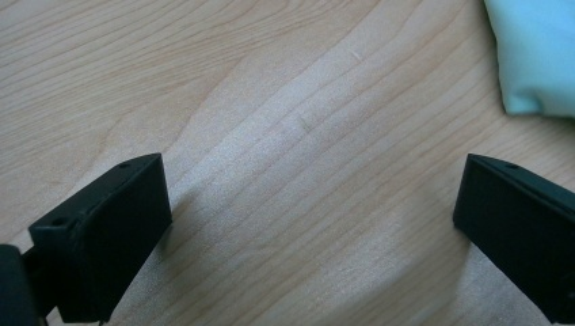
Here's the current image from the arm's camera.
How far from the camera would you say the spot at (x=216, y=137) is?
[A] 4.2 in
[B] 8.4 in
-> [A] 4.2 in
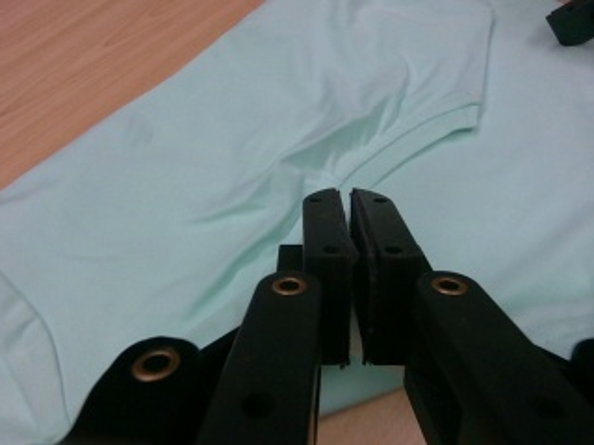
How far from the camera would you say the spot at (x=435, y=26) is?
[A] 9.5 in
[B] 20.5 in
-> [A] 9.5 in
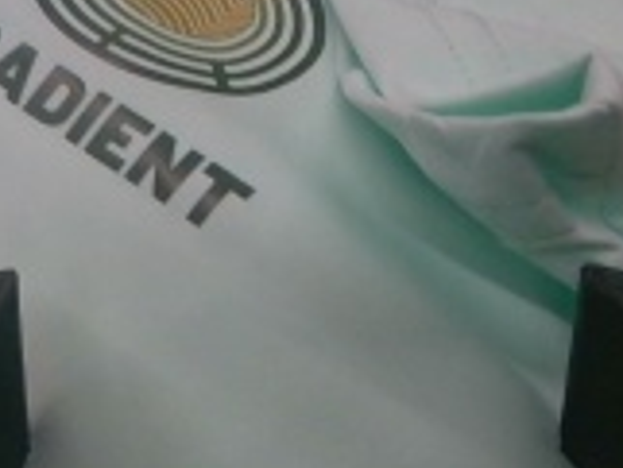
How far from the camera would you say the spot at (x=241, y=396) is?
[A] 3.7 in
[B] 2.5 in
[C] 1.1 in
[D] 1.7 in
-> [A] 3.7 in
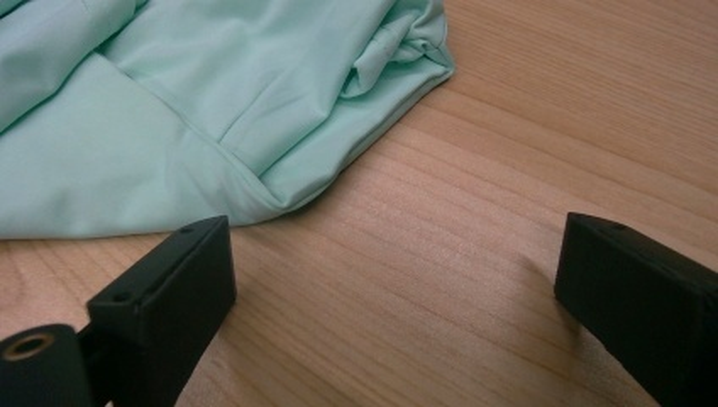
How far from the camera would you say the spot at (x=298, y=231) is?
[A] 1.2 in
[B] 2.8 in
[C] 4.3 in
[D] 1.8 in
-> [C] 4.3 in
